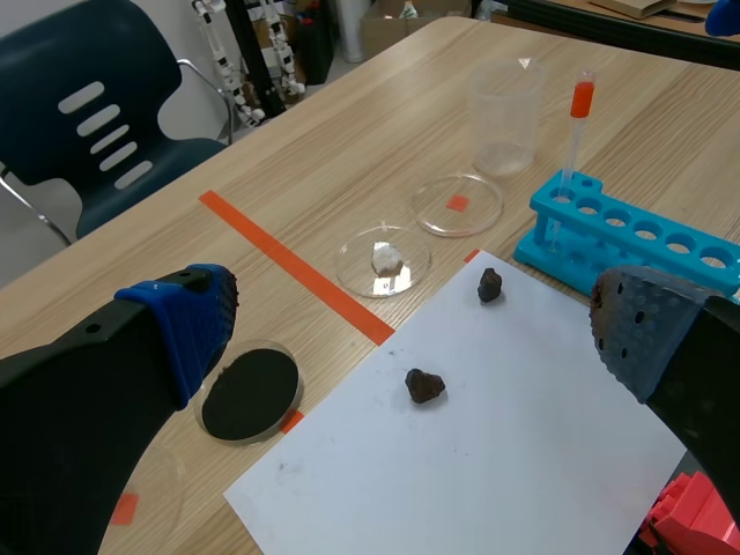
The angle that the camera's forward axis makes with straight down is 42°.
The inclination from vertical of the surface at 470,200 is 90°.
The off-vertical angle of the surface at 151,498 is 90°.
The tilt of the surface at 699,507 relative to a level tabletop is 30°.
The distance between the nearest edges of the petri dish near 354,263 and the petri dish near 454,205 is 12 mm.
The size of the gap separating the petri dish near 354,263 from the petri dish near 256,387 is 81 mm.
